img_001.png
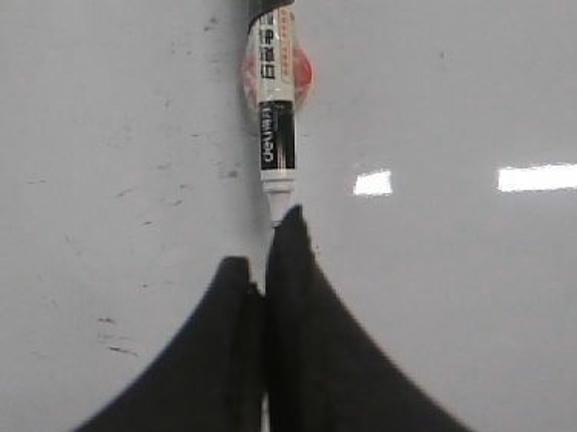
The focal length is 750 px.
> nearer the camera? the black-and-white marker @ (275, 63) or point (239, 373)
point (239, 373)
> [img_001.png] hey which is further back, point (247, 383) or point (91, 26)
point (91, 26)
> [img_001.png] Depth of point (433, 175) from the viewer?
32.2 cm
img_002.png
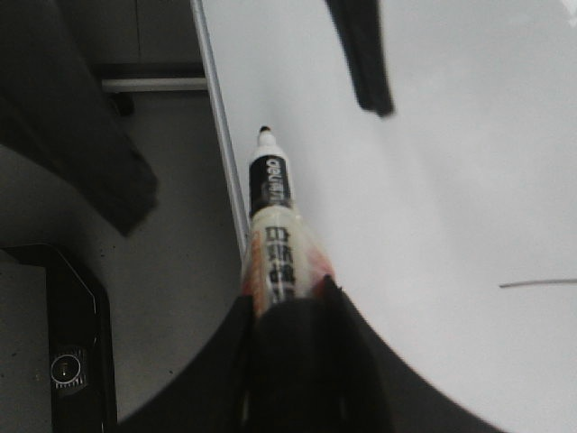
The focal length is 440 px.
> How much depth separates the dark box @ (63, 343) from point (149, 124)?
34.1 cm
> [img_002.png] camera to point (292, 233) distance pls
12.9 cm
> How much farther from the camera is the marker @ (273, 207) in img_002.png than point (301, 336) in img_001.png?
4.3 cm
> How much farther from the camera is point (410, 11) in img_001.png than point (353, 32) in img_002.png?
20.5 cm
